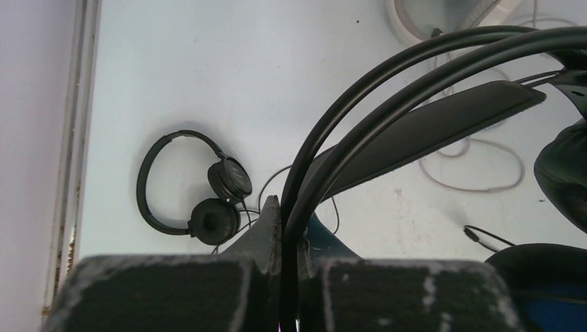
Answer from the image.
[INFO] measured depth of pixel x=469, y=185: 483 mm.
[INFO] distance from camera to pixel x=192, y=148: 479 mm.
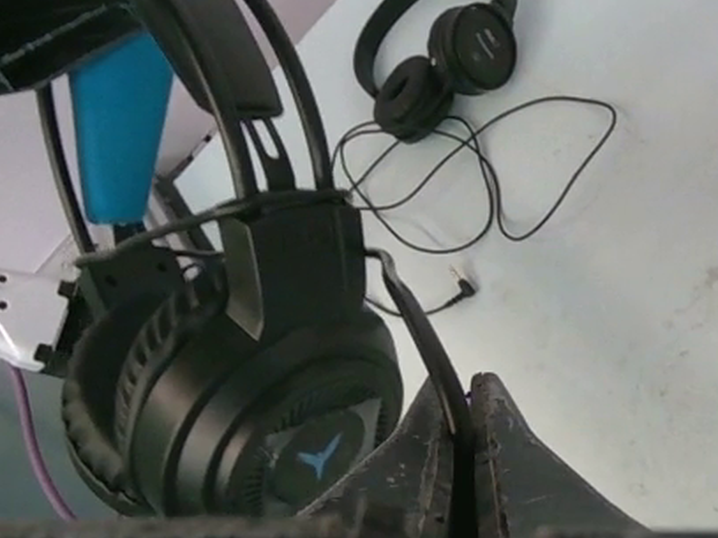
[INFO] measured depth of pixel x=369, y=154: 668 mm.
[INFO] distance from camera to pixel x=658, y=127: 509 mm.
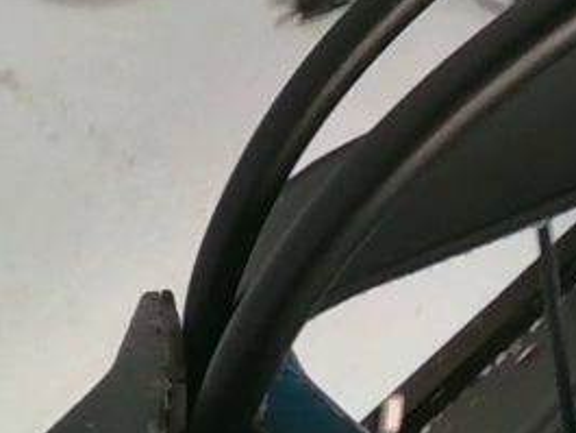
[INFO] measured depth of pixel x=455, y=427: 553 mm.
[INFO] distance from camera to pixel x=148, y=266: 506 mm.
